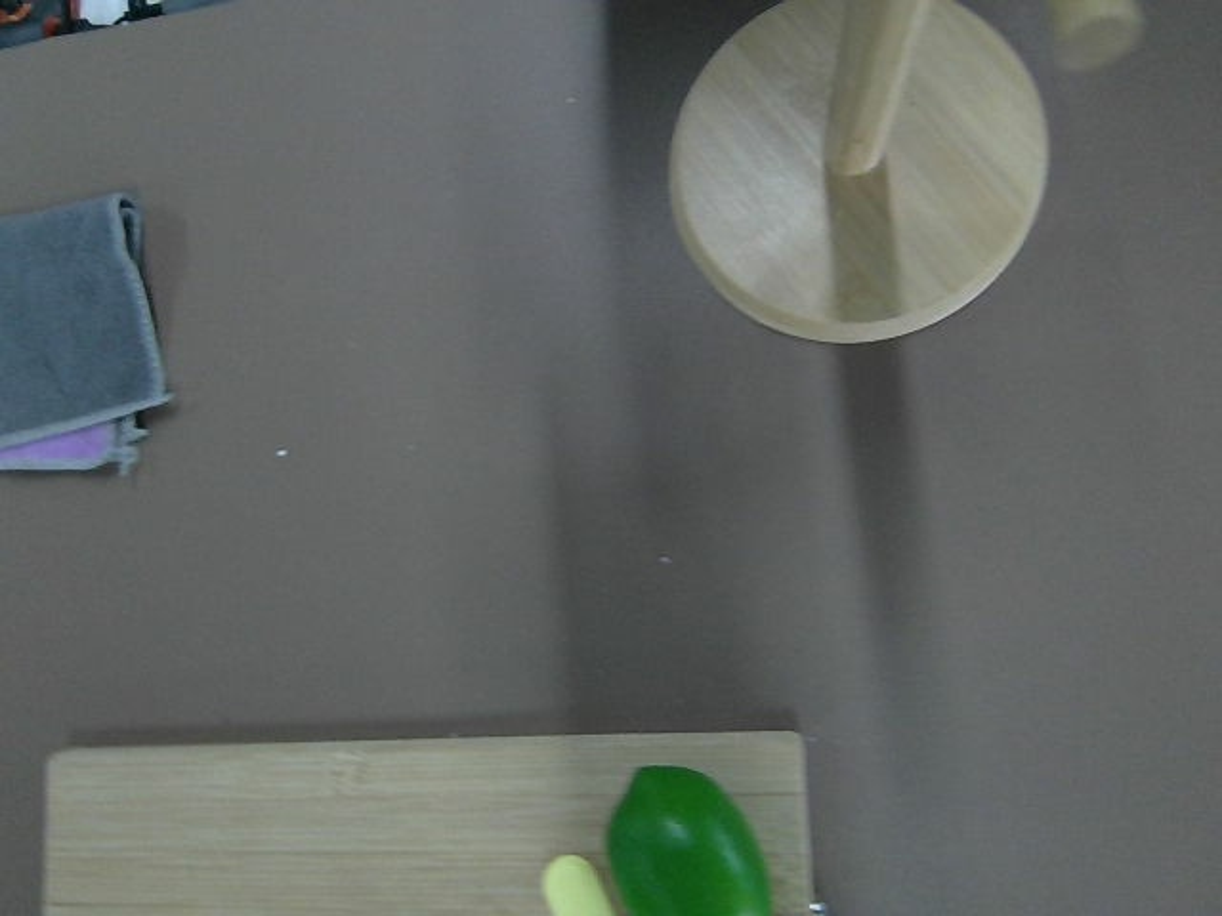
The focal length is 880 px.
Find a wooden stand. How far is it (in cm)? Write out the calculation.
Position in the image: (850, 210)
Edge pixels: (671, 170), (1045, 170)
Size in pixels = 1045 - 671 = 374 px
Actual size ≈ 15.0 cm
Depth = focal length × actual size / size in pixels = 880 × 15.0 / 374 = 35.3 cm
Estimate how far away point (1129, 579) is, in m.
0.34
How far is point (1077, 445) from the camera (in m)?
0.35
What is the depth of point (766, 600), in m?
0.36
